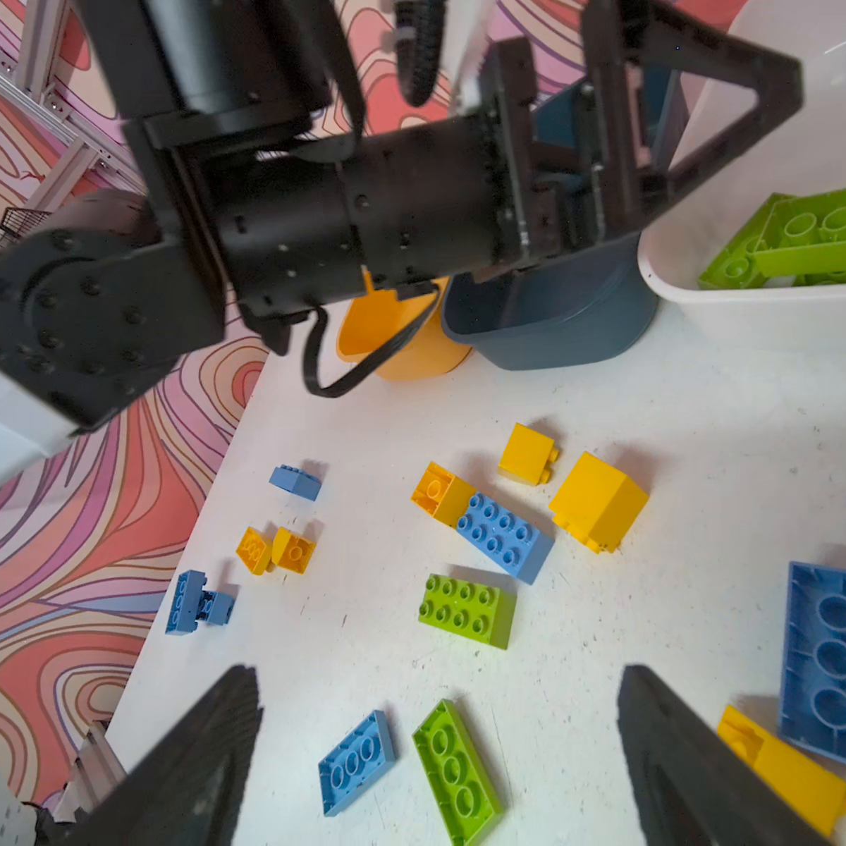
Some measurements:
Operator: Seen from the wrist camera, is moving the short yellow lego at 596,506 toward the blue lego at 836,715 a move to the right or to the left?
Robot: right
Operator: Which is farther from the robot gripper's fingertips: the blue brick at 362,759, or the green brick at 451,762?
Robot: the blue brick
Operator: To get to the blue lego at 836,715, which way along the depth axis does the short yellow lego at 596,506 move, closer to the camera or farther from it?
Robot: closer
Operator: Which vertical direction in the frame moves the gripper toward the blue lego at 836,715?
Robot: down
Operator: To reach the short yellow lego at 596,506, which vertical direction in the picture must the blue lego at 836,715 travel?
Robot: up
